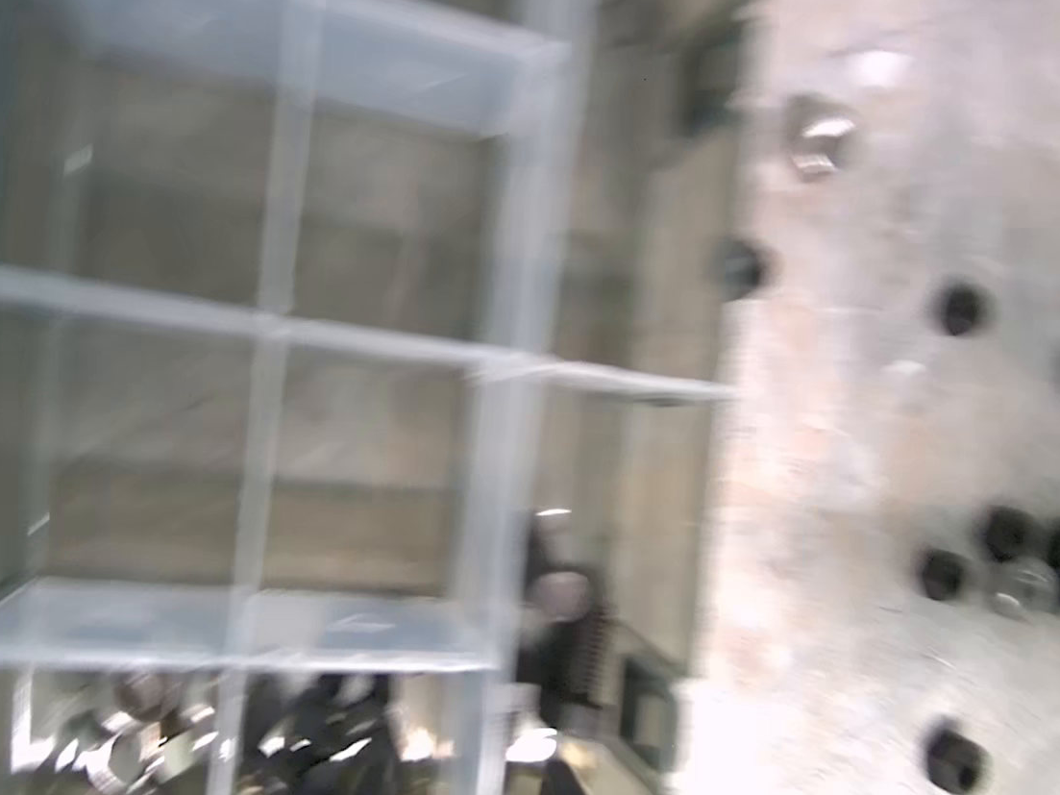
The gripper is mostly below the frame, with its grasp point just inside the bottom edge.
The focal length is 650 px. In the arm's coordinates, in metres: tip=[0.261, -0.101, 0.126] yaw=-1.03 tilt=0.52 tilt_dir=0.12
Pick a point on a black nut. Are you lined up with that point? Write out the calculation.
Black nut: pixel (950, 755)
Spot straight below the gripper: (395, 633)
Gap right in the image: about 0.231 m
Gap up in the image: about -0.074 m
Image right, in the arm's axes = (cos(yaw), sin(yaw)) = (cos(-1.03), sin(-1.03)) = (0.515, -0.857)
Image up, in the arm's axes = (-sin(yaw), cos(yaw)) = (0.857, 0.515)
Move = gap right * image right + gap up * image up = 0.231 * (0.515, -0.857) + (-0.074) * (0.857, 0.515) = (0.056, -0.236) m
Goal = tip + move = (0.261, -0.101) + (0.056, -0.236) = (0.317, -0.337) m
Distance to move = sqrt(0.056^2 + (-0.236)^2) = 0.243 m
Lined up (within 0.02 m)? 0.243 >= 0.02, so no
